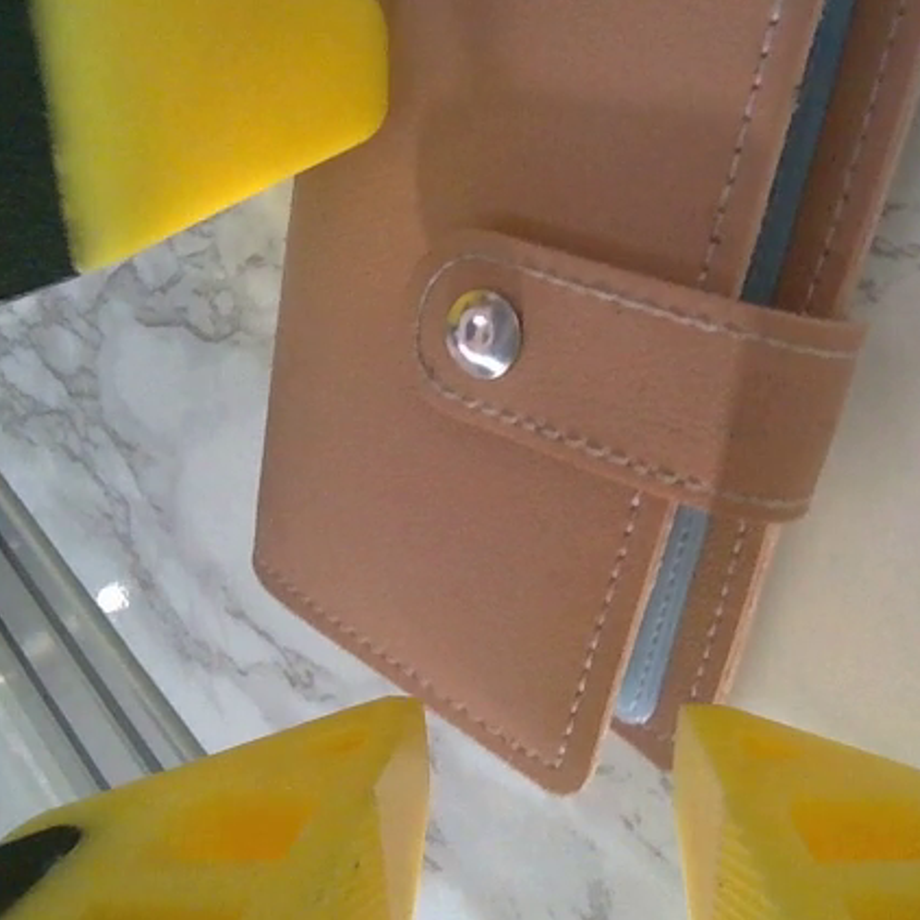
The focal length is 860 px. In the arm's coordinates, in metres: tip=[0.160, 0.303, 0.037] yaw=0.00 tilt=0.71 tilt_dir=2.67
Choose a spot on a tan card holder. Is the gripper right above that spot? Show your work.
Tan card holder: pixel (526, 367)
Going straight down, the gripper lands at: (586, 721)
Gap right in the picture: about -0.005 m
Gap up in the picture: about 0.041 m
Picture right, in the arm's axes = (cos(yaw), sin(yaw)) = (cos(0.00), sin(0.00)) = (1.000, 0.000)
Picture up, in the arm's axes = (-sin(yaw), cos(yaw)) = (0.000, 1.000)
Move = gap right * picture right + gap up * picture up = -0.005 * (1.000, 0.000) + 0.041 * (0.000, 1.000) = (-0.005, 0.041) m
Goal = tip + move = (0.160, 0.303) + (-0.005, 0.041) = (0.155, 0.344) m
Distance to move = sqrt((-0.005)^2 + 0.041^2) = 0.041 m
Lined up (within 0.02 m)? 0.041 >= 0.02, so no
